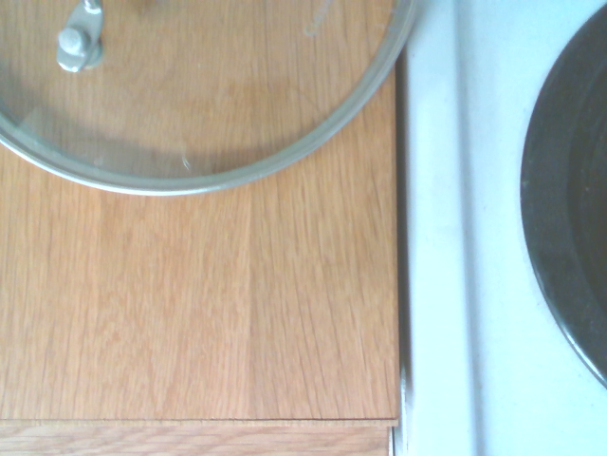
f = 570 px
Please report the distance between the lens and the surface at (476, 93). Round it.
21 cm

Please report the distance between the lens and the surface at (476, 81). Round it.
21 cm

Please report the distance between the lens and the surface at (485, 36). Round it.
21 cm

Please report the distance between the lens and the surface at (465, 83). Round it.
21 cm

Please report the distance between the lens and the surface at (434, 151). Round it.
21 cm

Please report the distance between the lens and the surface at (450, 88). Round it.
21 cm

